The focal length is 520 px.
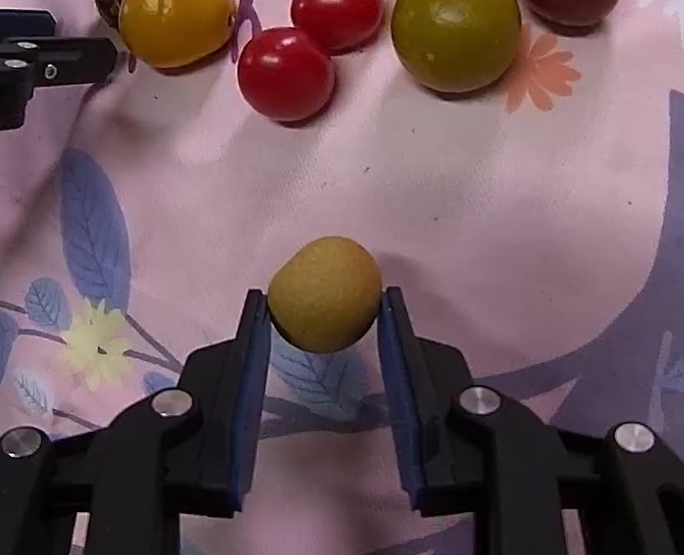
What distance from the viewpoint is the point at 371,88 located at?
0.523 feet

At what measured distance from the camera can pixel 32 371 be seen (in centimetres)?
15.8

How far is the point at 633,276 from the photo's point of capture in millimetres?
133

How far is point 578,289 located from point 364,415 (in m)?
0.070

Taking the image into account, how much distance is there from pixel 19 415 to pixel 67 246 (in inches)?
2.68

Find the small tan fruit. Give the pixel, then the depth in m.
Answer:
(325, 293), 0.109 m

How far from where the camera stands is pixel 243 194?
0.538 ft

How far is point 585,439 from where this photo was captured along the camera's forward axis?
75 mm

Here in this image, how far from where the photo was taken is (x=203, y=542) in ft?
0.474

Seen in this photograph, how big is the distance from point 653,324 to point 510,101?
81 mm

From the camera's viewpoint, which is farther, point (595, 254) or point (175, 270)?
point (175, 270)

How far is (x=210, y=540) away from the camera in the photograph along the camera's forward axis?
0.144 metres

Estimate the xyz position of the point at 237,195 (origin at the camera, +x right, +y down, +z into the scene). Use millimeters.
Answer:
(-34, -26, 164)

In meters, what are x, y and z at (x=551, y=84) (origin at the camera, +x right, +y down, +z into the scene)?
(0.067, -0.059, 0.145)

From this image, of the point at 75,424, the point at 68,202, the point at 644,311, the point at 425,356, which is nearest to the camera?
the point at 425,356

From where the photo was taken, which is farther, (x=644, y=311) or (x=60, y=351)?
(x=60, y=351)

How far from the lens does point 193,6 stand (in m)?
0.152
